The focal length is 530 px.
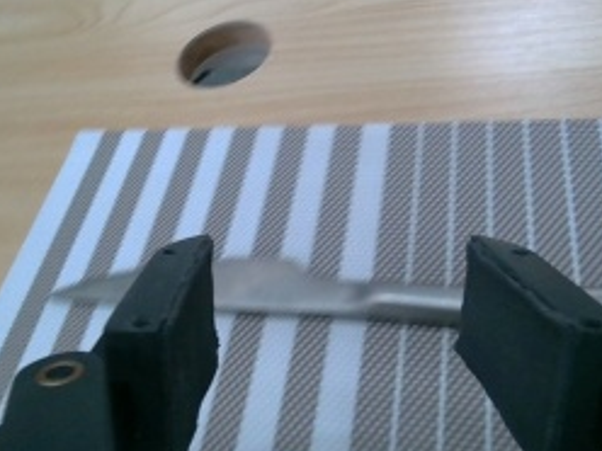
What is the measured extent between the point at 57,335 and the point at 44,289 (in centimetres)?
2.4

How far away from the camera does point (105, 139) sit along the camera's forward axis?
25.1 centimetres

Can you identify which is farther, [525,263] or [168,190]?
[168,190]

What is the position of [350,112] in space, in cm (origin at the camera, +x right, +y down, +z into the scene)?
(2.1, -4.7, 22.4)

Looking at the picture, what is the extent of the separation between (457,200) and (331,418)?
88mm

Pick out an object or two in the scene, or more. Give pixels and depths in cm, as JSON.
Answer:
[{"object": "striped mat", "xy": [557, 185], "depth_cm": 18.3}]

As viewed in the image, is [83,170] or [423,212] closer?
[423,212]

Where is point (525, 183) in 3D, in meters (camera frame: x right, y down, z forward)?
(0.079, -0.015, 0.186)

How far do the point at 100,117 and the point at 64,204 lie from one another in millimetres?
54

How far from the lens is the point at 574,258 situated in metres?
0.167

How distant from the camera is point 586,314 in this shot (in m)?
0.072

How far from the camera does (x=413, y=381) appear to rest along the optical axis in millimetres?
156

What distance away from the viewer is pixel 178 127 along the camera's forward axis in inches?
9.58

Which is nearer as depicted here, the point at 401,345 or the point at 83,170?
the point at 401,345

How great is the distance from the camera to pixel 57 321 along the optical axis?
19.7 centimetres

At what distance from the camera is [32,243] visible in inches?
8.78

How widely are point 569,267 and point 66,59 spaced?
0.899 feet

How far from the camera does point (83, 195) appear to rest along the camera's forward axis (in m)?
0.232
